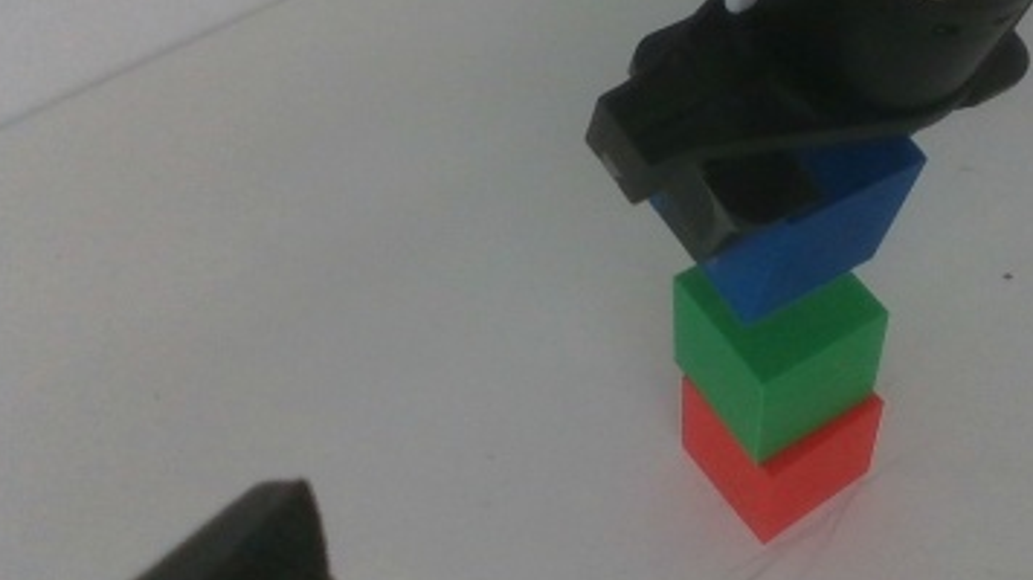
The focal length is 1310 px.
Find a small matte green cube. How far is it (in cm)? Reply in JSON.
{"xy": [784, 369], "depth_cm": 39.6}
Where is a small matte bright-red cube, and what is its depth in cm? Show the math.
Position in the image: (784, 488)
Endpoints: (690, 456), (864, 472)
Apparent size = sqrt((864 - 690)^2 + (472 - 456)^2) = 175 px
Physical size: about 6.4 cm
Depth = focal length * physical size / apparent size = 1310 * 6.4 / 175 = 47.9 cm
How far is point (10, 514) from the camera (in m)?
0.496
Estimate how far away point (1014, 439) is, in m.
0.504
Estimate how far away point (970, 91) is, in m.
0.308
